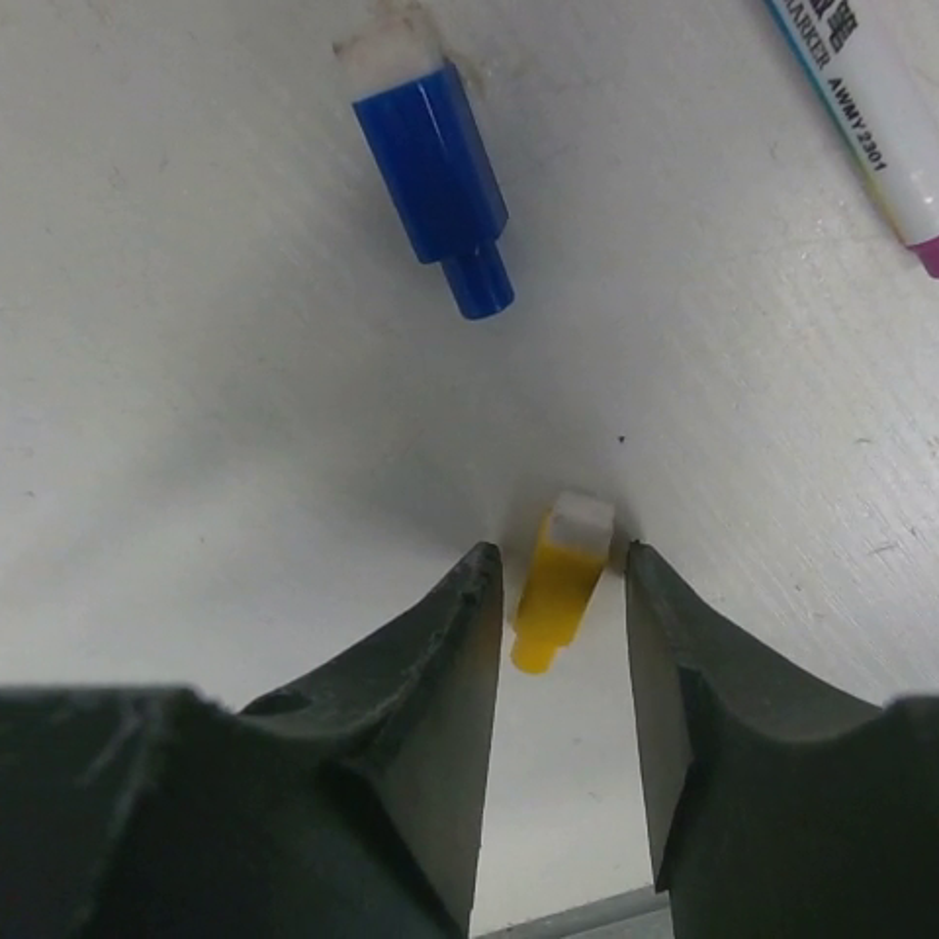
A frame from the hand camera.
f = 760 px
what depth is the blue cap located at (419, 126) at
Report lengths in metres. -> Roughly 0.099 metres.
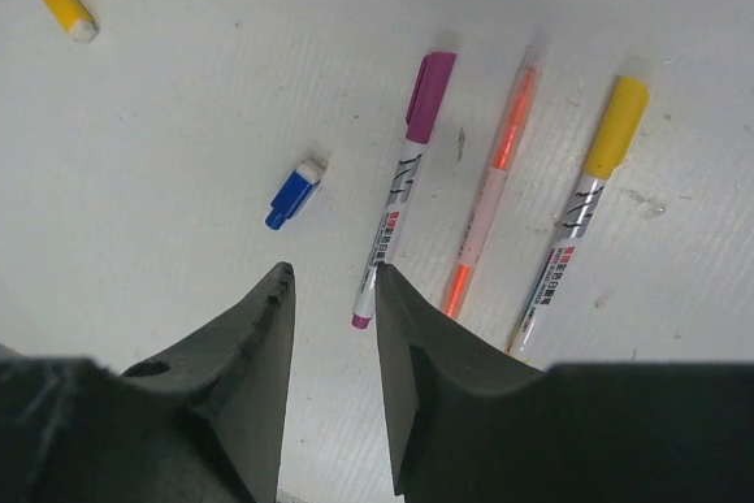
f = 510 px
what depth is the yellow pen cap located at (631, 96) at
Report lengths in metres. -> Roughly 0.205 metres.
